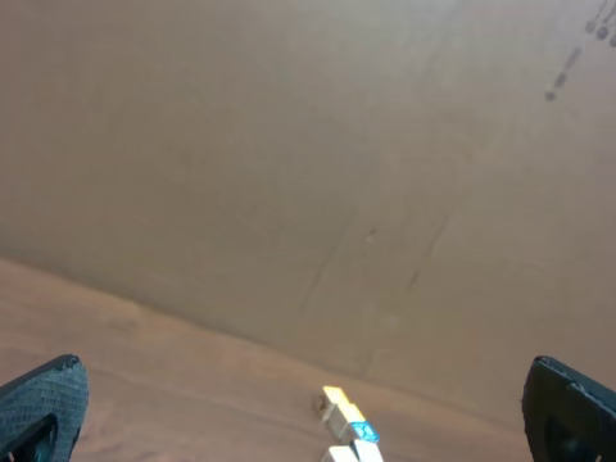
Find the depth of the spot at pixel column 458, row 136. Roughly is fine. Answer in a sentence. -> Its depth is about 61 cm.
Find the depth of the spot at pixel column 166, row 343. Roughly is fine. Answer in a sentence. -> Its depth is about 55 cm.
Find the depth of the spot at pixel column 162, row 380. Roughly is fine. Answer in a sentence. -> Its depth is about 48 cm.
Find the depth of the spot at pixel column 457, row 220. Roughly is fine. Answer in a sentence. -> Its depth is about 64 cm.
